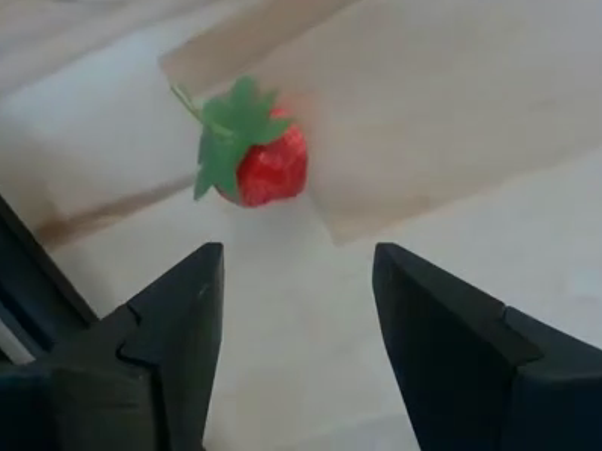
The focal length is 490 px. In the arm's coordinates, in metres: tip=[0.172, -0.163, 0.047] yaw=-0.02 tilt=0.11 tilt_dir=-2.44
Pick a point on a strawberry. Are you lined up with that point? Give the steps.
Strawberry: pixel (251, 138)
Going straight down, the gripper lands at: (309, 168)
Offset right in the image ≈ -0.018 m
Offset up in the image ≈ 0.012 m
Image right, in the arm's axes = (cos(yaw), sin(yaw)) = (cos(-0.02), sin(-0.02)) = (1.000, -0.020)
Image up, in the arm's axes = (-sin(yaw), cos(yaw)) = (0.020, 1.000)
Move = offset right × image right + offset up × image up = -0.018 × (1.000, -0.020) + 0.012 × (0.020, 1.000) = (-0.018, 0.012) m
New position = tip + move = (0.172, -0.163) + (-0.018, 0.012) = (0.154, -0.151) m
Length of the move = √((-0.018)² + 0.012²) = 0.022 m
Lined up (within 0.02 m)? 0.022 ≥ 0.02, so no
